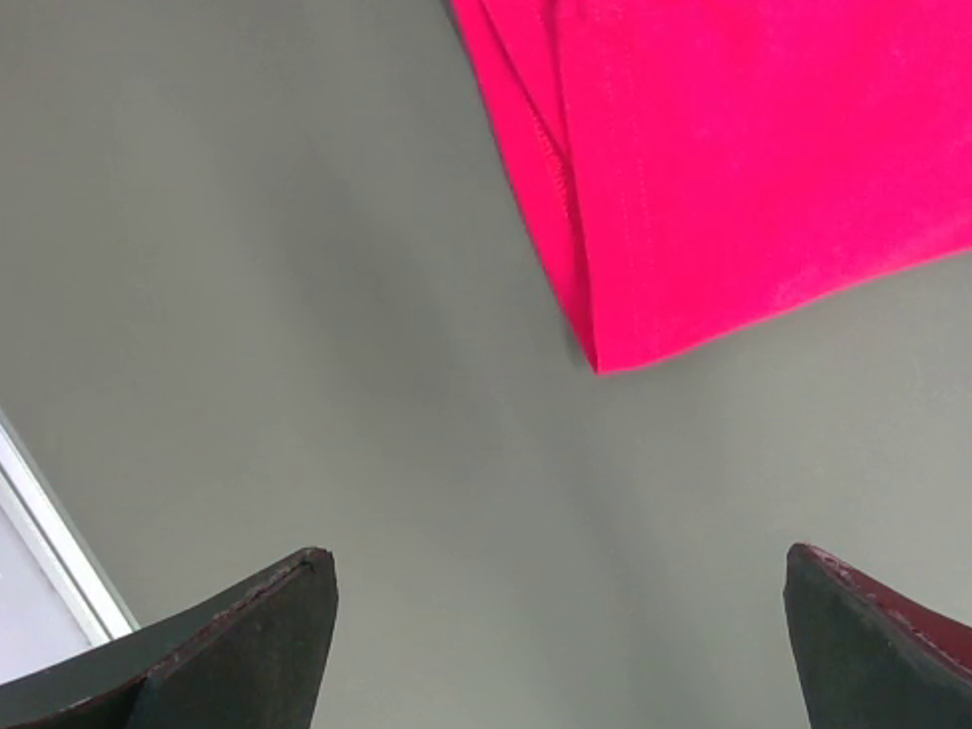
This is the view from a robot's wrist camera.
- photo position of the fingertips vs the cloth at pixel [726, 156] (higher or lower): lower
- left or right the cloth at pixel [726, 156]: right
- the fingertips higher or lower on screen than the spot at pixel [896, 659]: higher
